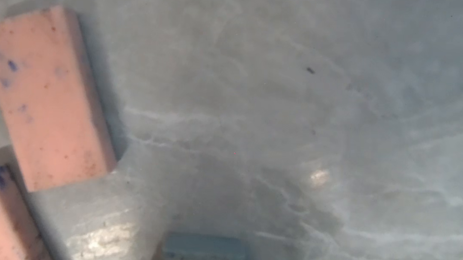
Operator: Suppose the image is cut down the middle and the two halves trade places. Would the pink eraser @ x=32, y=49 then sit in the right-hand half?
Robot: yes
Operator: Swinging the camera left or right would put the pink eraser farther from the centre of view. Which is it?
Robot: right
